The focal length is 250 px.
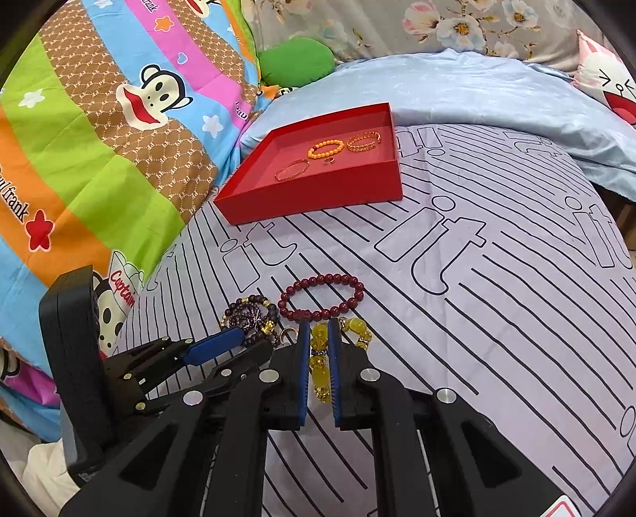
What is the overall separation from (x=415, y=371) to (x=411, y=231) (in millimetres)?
129

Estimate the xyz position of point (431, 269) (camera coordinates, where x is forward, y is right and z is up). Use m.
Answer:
(0.187, 0.092, -0.002)

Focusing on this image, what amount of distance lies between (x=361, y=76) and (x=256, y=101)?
361 millimetres

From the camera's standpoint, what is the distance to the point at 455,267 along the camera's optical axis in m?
0.180

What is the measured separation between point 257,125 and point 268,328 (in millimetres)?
555

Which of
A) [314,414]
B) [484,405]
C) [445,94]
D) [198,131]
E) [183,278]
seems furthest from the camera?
[198,131]

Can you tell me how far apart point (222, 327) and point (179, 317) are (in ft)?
0.277

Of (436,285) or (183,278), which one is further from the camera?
(183,278)

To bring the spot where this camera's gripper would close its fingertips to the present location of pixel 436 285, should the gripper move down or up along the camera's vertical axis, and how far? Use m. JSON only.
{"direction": "up", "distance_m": 0.022}

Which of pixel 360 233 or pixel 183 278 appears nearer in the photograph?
pixel 360 233

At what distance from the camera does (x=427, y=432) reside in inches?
2.41

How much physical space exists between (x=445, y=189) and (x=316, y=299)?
0.608 feet

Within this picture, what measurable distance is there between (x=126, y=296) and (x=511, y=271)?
524mm

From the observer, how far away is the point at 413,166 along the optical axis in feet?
0.933

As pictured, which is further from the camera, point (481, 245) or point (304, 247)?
point (304, 247)

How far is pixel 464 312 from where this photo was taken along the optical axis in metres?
0.156

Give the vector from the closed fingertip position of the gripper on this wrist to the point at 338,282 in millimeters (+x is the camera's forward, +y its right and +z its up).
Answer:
(84, 15, 24)

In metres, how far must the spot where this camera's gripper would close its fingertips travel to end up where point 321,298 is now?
0.083

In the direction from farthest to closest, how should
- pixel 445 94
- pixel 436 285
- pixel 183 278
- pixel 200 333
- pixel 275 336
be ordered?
pixel 445 94 > pixel 183 278 > pixel 200 333 > pixel 275 336 > pixel 436 285

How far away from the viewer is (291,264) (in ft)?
0.811

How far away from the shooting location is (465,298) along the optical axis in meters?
0.162

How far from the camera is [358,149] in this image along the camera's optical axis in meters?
0.352

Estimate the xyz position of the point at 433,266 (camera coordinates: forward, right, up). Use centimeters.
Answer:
(18.9, 9.5, 0.1)

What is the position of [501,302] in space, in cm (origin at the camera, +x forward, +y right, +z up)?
(14.7, 13.7, -2.6)

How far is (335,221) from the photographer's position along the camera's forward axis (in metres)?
0.264

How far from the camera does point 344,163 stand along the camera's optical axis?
0.342 metres

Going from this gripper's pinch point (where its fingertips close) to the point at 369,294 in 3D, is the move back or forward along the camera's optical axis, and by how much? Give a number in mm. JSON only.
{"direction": "forward", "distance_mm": 67}
